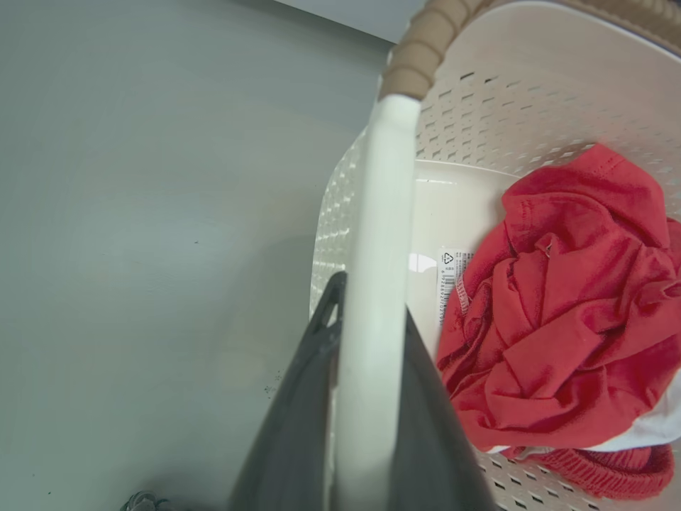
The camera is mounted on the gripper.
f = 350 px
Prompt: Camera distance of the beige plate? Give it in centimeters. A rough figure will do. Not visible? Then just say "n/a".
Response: n/a

Prompt: Along the viewing direction, how far away is the point at (245, 186)? Give it in centimeters. A rough figure will do.
Response: About 41 centimetres

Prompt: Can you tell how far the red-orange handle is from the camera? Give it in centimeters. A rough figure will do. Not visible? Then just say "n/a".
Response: n/a

Prompt: Taking depth into account, what's the distance between the point at (467, 189) and the point at (614, 188)? Give it in centimeters. A rough figure will do.
Response: About 9 centimetres

Prompt: Give the pixel coordinates of a small label. Not visible? Then just say "n/a".
Response: (450, 272)

